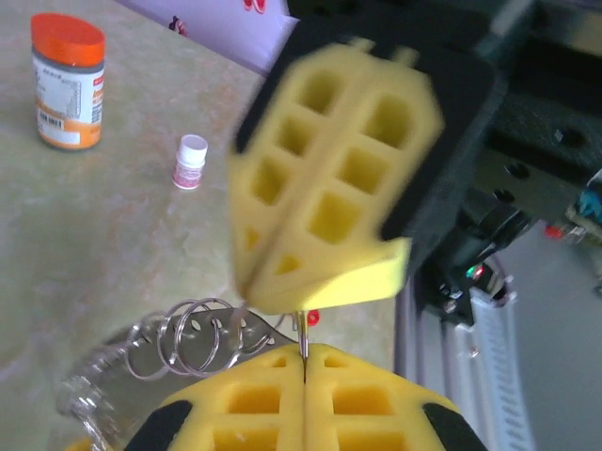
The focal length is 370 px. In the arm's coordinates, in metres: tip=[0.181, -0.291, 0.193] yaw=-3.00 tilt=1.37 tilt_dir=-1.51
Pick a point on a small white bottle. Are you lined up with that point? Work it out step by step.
Small white bottle: pixel (191, 155)
Going straight down, the gripper lands at: (305, 340)
Error right in the picture ≈ -0.067 m
Error up in the picture ≈ 0.257 m
Picture right, in the arm's axes = (cos(yaw), sin(yaw)) = (cos(-3.00), sin(-3.00)) = (-0.990, -0.141)
Picture up, in the arm's axes = (-sin(yaw), cos(yaw)) = (0.141, -0.990)
Move = error right × picture right + error up × picture up = -0.067 × (-0.990, -0.141) + 0.257 × (0.141, -0.990) = (0.103, -0.245) m
Target = tip + move = (0.181, -0.291) + (0.103, -0.245) = (0.284, -0.536) m
Distance to move = √(0.103² + (-0.245)²) = 0.266 m
Lined up (within 0.02 m)? 0.266 ≥ 0.02, so no
